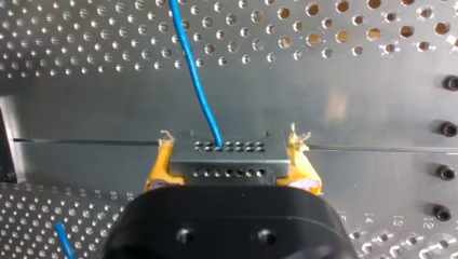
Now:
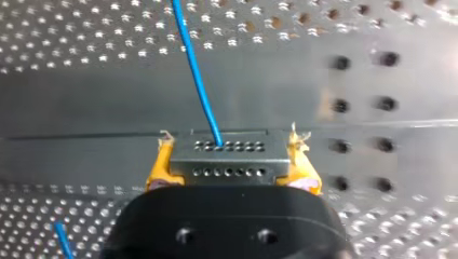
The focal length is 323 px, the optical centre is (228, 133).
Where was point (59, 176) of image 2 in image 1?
[120, 182]
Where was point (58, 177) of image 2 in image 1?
[118, 183]
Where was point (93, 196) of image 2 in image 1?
hidden
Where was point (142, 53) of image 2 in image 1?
[221, 61]
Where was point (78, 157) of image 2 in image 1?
[141, 164]
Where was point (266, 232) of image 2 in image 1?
on the gripper
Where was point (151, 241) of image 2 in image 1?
on the gripper
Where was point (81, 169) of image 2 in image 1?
[144, 177]
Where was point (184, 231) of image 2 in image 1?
on the gripper
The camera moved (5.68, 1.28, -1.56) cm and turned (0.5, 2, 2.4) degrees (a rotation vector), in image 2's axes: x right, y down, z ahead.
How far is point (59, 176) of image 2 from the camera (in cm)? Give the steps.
Same point in image 1: (120, 182)
Lens distortion: small
With the camera's turn undone = (120, 182) rotated by (-0.5, -2, -2.4) degrees = (109, 190)
Disparity in x = 109 - 59 = 50 px
Pixels from centre = 109 - 228 = -119 px
Depth = (focal length * move right - pixels from centre * move ahead) / disparity = (323 * 5.68 - (-119) * (-1.56)) / 50 = (1834.64 - 185.64) / 50 = 1649 / 50 = 33.0 cm
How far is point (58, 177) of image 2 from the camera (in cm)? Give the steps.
Same point in image 1: (118, 183)
Lens distortion: small
With the camera's turn undone = (118, 183) rotated by (-0.5, -2, -2.4) degrees = (107, 191)
Disparity in x = 107 - 58 = 49 px
Pixels from centre = 107 - 228 = -121 px
Depth = (focal length * move right - pixels from centre * move ahead) / disparity = (323 * 5.68 - (-121) * (-1.56)) / 49 = (1834.64 - 188.76) / 49 = 1645.88 / 49 = 33.6 cm
